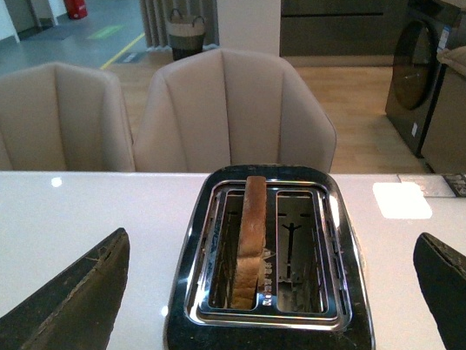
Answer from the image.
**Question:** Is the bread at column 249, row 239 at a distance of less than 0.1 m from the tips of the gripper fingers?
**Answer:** No

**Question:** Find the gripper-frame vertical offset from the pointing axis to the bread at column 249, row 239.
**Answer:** Down by 0.118 m

